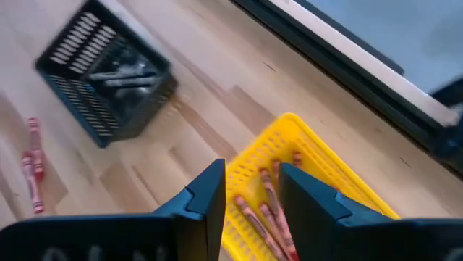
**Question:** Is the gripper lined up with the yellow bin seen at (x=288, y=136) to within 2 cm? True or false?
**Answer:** false

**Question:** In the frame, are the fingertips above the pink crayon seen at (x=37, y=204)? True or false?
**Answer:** true

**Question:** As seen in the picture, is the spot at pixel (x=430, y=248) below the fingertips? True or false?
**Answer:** true

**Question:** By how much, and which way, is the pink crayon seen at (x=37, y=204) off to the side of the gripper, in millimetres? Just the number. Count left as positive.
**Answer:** 274

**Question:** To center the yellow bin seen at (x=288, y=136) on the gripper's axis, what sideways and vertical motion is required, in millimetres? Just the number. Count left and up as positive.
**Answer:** [-38, -27]

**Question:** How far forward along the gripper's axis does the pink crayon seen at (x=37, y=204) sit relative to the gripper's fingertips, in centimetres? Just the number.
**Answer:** 15.8

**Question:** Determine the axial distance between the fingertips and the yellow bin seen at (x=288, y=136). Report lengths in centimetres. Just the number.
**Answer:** 10.9

